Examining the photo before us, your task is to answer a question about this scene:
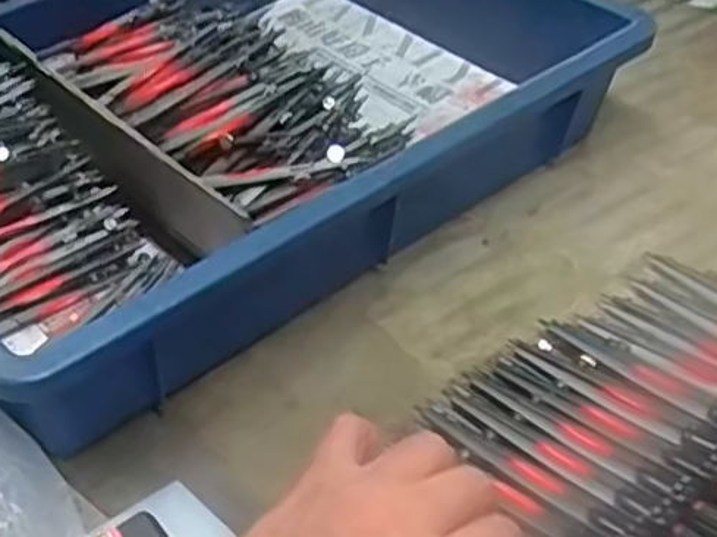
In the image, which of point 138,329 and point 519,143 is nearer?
point 138,329

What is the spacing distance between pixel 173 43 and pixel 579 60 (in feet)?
0.76

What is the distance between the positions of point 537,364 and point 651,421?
59 mm

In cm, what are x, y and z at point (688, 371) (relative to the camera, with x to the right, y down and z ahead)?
(15.4, 5.0, 43.3)

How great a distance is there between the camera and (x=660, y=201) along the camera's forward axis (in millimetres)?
550

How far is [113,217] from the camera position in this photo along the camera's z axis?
48.0 cm

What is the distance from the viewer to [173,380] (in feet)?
1.33

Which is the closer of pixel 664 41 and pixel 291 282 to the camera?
pixel 291 282

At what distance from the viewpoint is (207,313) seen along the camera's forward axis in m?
0.38

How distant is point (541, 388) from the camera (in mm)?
418

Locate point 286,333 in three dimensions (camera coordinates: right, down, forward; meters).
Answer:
(-0.037, 0.034, 0.448)

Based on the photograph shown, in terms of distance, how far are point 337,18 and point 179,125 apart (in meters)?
0.26

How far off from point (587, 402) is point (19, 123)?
32.8 cm

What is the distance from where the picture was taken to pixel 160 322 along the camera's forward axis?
1.168ft

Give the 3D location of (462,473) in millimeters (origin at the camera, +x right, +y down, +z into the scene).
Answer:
(37, 74, 316)

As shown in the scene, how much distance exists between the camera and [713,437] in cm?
38.6

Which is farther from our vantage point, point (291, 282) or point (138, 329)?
point (291, 282)

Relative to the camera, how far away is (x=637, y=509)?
35.4 centimetres

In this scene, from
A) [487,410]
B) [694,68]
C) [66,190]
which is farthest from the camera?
[694,68]

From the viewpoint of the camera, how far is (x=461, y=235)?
1.695 ft

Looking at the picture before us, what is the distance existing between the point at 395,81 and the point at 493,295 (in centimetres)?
20.7

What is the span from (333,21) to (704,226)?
1.009 feet

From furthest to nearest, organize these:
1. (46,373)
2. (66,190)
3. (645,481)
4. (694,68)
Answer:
(694,68) > (66,190) > (645,481) > (46,373)
